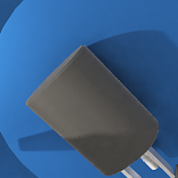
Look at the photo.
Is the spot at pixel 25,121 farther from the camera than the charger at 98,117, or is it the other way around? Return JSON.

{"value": "spot at pixel 25,121"}

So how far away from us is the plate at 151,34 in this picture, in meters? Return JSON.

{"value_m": 0.111}

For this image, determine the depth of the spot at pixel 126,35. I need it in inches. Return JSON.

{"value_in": 4.4}

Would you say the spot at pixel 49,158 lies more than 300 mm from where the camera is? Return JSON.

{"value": false}

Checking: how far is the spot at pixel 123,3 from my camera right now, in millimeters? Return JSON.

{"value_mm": 108}

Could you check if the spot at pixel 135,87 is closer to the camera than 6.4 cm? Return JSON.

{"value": false}

